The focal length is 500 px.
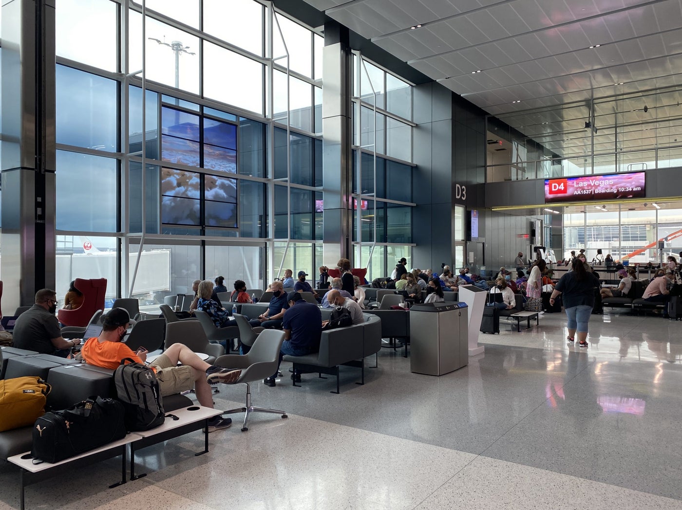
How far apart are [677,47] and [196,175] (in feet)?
43.9

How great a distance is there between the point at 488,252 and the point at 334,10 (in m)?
13.5

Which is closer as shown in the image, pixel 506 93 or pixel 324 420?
pixel 324 420

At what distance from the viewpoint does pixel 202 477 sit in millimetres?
3539

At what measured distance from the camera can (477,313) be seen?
26.9ft

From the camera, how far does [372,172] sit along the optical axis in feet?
58.0

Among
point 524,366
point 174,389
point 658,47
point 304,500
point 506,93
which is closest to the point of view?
point 304,500

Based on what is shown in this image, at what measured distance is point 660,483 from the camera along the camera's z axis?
3434mm

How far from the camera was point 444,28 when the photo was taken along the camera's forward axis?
41.1ft

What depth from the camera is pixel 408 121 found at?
65.1 feet

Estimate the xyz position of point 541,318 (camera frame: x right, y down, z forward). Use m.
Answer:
(5.08, 1.62, 12.55)

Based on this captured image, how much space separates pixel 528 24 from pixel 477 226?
10104 millimetres

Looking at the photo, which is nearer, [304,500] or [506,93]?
[304,500]

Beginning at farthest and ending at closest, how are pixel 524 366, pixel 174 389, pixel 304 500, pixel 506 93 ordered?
pixel 506 93, pixel 524 366, pixel 174 389, pixel 304 500

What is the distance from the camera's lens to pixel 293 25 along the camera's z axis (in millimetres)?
14445

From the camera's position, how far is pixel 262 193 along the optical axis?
13.3 meters

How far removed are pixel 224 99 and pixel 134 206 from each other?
12.4ft

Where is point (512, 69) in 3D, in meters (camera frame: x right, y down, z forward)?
(5.39, -5.85, 15.61)

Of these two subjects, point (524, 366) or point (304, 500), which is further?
point (524, 366)

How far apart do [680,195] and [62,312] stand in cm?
1823

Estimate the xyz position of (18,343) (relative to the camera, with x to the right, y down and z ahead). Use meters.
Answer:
(-3.20, 0.88, 4.91)

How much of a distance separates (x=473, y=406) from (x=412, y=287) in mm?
4798

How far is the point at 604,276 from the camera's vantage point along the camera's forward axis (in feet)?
57.7
